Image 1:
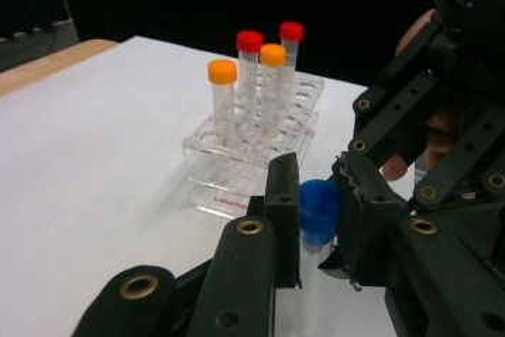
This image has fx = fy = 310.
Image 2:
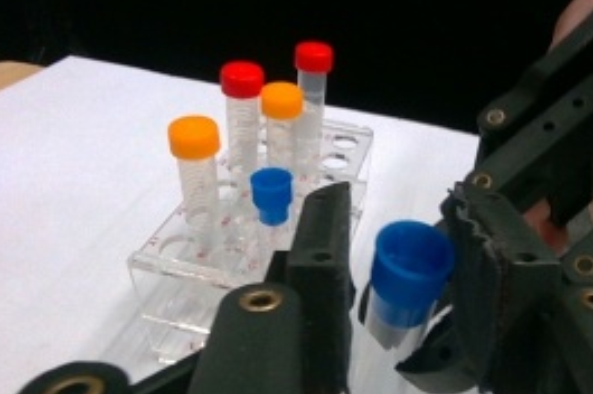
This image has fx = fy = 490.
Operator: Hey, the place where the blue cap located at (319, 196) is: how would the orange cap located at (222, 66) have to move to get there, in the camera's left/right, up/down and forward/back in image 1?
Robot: Right: 58 millimetres / down: 83 millimetres / back: 120 millimetres.
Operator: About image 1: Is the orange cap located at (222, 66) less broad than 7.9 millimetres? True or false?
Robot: False.
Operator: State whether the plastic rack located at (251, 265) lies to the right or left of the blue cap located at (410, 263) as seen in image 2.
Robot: Left.
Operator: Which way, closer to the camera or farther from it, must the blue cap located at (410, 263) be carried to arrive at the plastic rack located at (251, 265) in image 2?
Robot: Farther.
